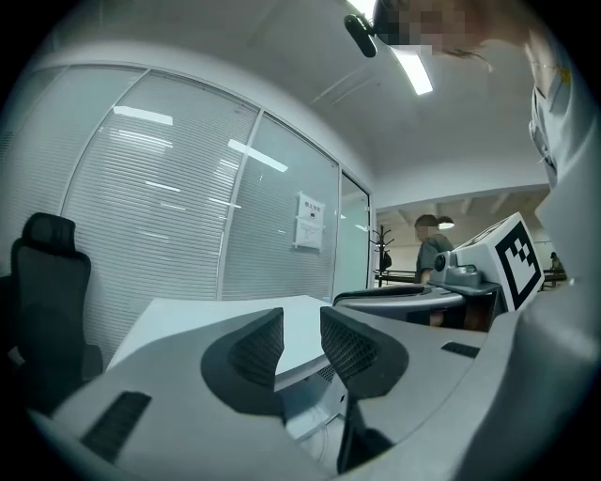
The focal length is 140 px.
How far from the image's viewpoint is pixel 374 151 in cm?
240.7

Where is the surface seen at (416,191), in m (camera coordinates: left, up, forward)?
(-1.804, 0.760, 1.805)

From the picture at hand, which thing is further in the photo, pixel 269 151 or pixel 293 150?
pixel 293 150

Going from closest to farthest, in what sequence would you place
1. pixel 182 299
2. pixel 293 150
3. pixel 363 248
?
1. pixel 182 299
2. pixel 293 150
3. pixel 363 248

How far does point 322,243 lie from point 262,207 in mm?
662

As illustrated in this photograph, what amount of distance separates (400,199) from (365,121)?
4.698ft

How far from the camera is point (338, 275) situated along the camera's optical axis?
1.472 metres

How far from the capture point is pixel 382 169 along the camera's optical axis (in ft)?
7.442

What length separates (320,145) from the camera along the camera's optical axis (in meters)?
1.388

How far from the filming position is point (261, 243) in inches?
36.92

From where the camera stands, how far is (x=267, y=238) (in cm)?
96.8

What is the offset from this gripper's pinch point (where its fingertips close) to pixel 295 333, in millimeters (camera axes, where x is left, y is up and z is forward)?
(19, -105, 104)

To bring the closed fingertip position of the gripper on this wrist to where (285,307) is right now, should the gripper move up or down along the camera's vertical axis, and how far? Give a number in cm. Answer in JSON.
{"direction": "down", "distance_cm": 12.3}

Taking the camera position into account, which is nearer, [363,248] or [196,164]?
[196,164]

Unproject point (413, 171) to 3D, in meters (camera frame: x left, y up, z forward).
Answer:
(-1.855, 1.128, 1.851)

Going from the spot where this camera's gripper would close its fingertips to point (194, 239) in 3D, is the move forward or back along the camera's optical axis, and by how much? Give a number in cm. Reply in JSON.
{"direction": "forward", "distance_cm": 56.1}

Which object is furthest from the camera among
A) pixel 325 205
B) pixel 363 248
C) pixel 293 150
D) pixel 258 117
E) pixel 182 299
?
pixel 363 248

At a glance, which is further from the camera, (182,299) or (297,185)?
(297,185)

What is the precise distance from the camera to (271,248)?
3.237ft

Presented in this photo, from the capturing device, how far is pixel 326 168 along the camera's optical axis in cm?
145.0

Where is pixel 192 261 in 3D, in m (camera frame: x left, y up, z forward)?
(0.596, -0.121, 0.654)

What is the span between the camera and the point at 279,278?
3.323 feet

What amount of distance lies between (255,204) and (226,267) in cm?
45.2

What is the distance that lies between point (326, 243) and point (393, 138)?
2.538 meters

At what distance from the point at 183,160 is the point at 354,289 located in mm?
2104

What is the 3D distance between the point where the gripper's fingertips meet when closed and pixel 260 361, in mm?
57

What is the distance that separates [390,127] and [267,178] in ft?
8.138
